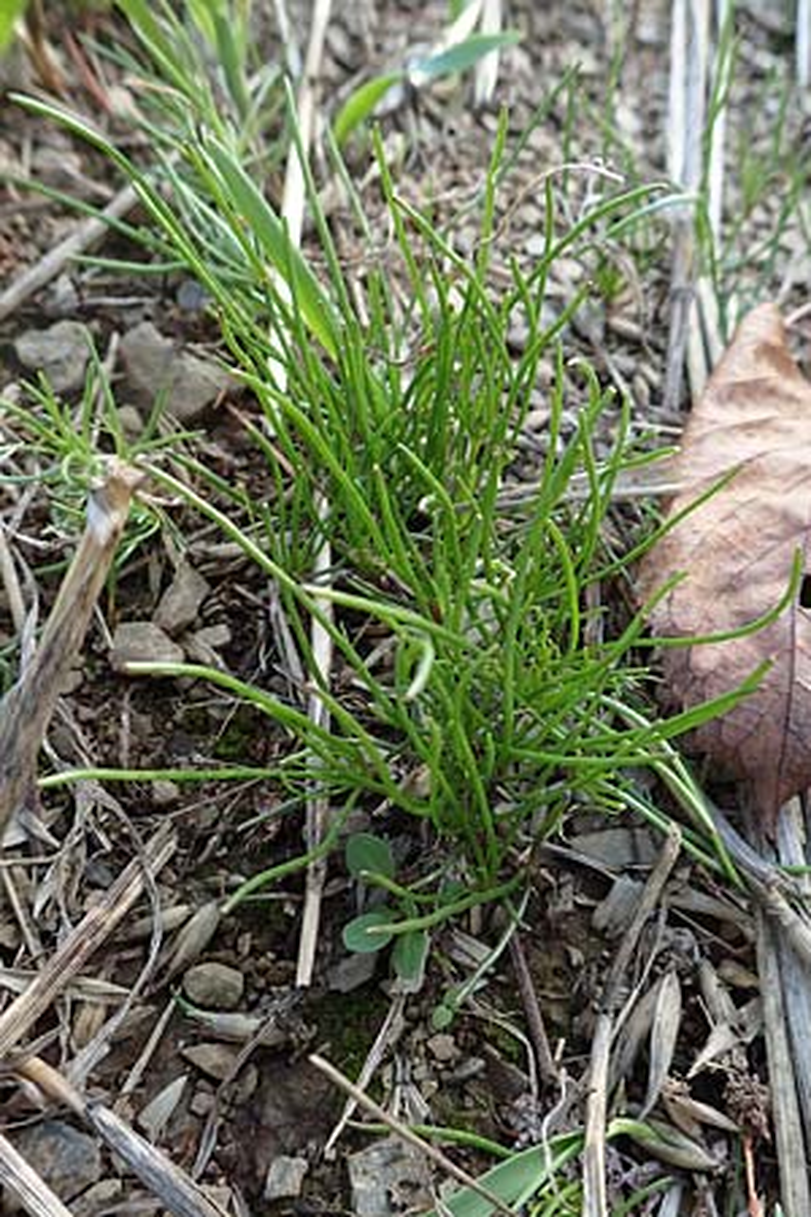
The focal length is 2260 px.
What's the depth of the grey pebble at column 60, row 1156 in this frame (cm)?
43.0 cm.
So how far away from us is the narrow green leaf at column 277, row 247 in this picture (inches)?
18.7 in.
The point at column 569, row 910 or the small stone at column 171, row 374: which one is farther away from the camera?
The small stone at column 171, row 374.
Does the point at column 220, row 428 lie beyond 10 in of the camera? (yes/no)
Yes.
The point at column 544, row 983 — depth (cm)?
45.7 cm.
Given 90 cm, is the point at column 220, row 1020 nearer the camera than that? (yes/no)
Yes.
